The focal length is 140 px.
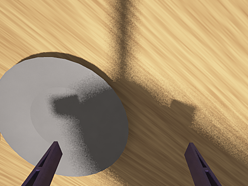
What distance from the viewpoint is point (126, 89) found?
161 millimetres

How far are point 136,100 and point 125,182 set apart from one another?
0.14 metres

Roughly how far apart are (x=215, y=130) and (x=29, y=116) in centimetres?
23.0

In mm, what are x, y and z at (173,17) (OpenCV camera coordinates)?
(47, -71, 130)

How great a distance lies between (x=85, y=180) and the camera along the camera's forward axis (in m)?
0.22

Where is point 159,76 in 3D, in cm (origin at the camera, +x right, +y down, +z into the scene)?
(3.9, -1.9, 15.1)

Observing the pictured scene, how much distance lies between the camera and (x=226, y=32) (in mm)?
130

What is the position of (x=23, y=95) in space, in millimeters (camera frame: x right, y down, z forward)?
(-116, 3, 166)

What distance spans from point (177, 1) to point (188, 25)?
0.94 inches

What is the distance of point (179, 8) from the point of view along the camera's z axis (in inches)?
5.02

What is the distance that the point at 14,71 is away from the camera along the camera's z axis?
150 millimetres

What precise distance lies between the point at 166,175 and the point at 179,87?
0.13m

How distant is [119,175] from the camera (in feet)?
0.69

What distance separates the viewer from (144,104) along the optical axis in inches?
6.47

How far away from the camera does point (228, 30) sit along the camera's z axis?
0.424 feet

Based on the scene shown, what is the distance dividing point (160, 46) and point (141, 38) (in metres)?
0.02

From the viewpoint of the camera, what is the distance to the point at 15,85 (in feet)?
0.52

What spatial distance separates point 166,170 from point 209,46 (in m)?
0.17
